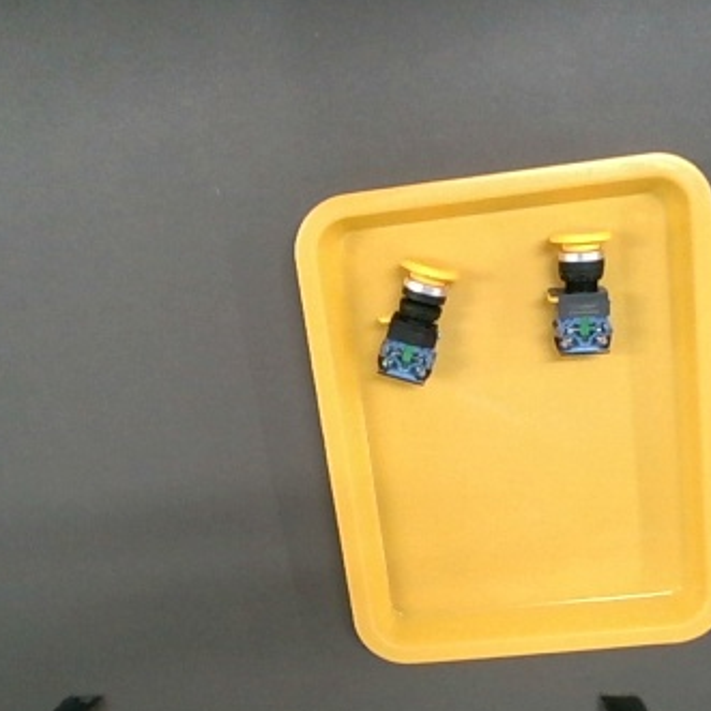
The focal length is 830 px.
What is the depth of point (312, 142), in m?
0.549
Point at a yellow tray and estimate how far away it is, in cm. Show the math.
Pixel: (531, 499)
Endpoints: (499, 174), (541, 651)
Size in pixels = √((541 − 499)² + (651 − 174)²) = 479 px
Actual size ≈ 33.2 cm
Depth = focal length × actual size / size in pixels = 830 × 33.2 / 479 = 57.5 cm
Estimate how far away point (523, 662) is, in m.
0.631
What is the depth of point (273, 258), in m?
0.571
